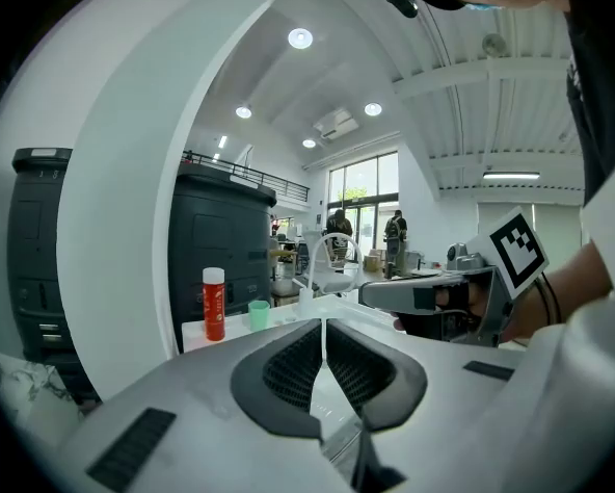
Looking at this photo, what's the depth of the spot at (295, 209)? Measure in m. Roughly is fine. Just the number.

6.8

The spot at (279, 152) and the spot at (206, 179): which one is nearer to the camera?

spot at (206, 179)

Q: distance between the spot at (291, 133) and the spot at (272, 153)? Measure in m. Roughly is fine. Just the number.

1.1

